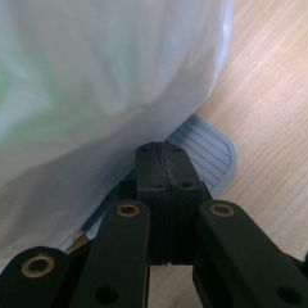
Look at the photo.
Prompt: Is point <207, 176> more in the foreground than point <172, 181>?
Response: no

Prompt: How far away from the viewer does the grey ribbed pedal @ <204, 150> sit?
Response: 12.5 cm

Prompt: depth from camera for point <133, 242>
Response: 5.8 cm

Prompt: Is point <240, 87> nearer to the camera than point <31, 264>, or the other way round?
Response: point <31, 264>

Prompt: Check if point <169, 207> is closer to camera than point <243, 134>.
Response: yes

